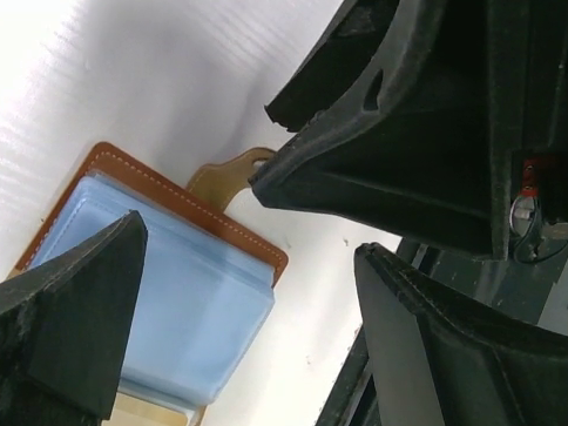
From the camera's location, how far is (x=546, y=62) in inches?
2.57

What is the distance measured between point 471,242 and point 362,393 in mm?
171

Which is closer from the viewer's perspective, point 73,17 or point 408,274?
point 408,274

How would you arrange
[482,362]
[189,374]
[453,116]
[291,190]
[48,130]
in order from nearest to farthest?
[482,362] → [453,116] → [291,190] → [48,130] → [189,374]

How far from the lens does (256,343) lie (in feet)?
0.74

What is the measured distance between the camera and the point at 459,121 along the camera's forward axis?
0.331 feet

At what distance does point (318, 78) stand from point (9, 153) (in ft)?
0.37

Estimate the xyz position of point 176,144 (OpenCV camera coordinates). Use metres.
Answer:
(-0.045, -0.029, 0.190)

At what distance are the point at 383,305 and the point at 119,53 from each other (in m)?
0.14

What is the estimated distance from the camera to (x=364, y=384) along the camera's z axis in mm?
270

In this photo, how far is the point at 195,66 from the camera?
0.19 m

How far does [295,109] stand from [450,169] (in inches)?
2.66

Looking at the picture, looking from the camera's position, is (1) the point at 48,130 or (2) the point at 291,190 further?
(1) the point at 48,130

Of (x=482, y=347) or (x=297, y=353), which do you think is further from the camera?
(x=297, y=353)

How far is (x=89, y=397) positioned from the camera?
0.348ft

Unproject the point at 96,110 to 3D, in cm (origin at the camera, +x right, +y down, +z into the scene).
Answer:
(-7.2, -3.9, 17.3)

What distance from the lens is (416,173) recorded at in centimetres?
12.0

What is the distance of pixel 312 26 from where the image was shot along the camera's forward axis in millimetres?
215

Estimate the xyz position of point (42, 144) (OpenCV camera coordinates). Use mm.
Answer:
(-89, -25, 165)

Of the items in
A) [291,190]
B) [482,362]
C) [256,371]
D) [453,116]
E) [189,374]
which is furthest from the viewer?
[256,371]

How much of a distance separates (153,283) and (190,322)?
0.02 m

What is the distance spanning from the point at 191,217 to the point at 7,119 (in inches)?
3.03

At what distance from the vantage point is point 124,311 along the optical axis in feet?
0.43
